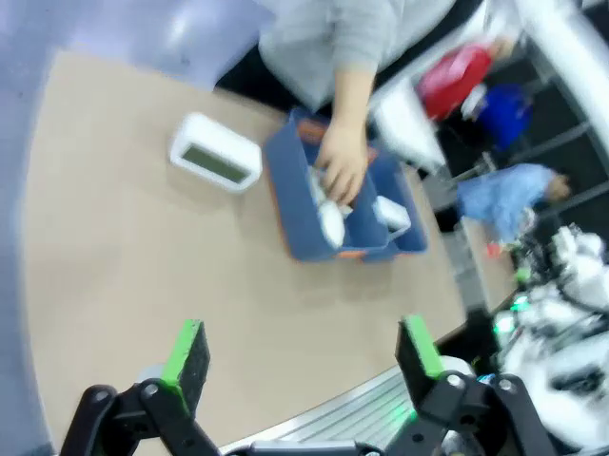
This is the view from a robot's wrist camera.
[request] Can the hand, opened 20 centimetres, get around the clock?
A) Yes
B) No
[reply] A)
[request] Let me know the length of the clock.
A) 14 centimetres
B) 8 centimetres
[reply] A)
